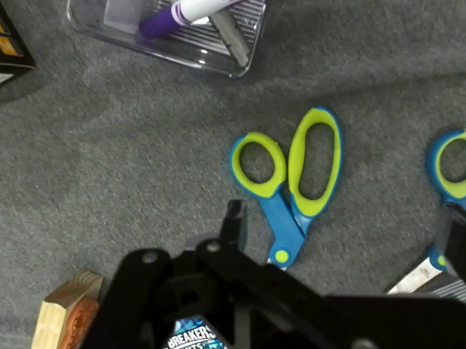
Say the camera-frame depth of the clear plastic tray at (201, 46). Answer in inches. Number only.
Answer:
9.7
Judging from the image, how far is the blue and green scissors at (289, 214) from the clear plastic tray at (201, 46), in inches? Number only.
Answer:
5.3
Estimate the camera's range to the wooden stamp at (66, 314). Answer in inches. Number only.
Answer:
9.7
